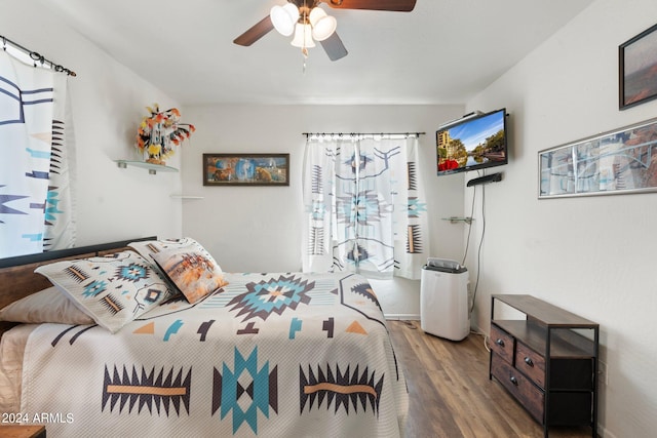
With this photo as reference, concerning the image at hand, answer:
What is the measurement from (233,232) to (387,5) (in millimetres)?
2663

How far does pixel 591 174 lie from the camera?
159 cm

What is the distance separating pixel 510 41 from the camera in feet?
6.34

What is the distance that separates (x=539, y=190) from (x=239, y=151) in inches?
117

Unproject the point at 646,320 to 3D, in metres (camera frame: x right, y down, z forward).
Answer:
(1.63, 0.52, 1.34)

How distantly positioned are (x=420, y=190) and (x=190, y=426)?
2.89 meters

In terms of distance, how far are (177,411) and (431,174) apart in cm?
310

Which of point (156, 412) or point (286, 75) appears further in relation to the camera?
point (286, 75)

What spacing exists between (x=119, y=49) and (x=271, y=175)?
1650 mm

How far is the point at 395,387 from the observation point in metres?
1.28

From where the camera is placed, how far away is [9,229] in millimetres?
1360

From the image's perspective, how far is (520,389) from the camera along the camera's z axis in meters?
1.73

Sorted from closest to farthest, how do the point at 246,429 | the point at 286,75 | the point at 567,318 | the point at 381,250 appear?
the point at 246,429 → the point at 567,318 → the point at 286,75 → the point at 381,250

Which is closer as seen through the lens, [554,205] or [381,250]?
[554,205]

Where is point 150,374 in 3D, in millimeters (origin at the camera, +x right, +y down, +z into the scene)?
(-847, 742, 1236)

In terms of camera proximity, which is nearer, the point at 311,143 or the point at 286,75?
the point at 286,75

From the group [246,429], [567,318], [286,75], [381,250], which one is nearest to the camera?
[246,429]

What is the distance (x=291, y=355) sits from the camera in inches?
50.0

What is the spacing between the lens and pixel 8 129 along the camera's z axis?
53.4 inches

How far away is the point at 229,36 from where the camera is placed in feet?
6.14

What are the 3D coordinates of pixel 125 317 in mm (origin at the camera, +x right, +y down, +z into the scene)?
(-1057, 514, 1354)

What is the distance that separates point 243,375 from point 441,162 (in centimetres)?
263

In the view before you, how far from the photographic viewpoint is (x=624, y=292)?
143 centimetres
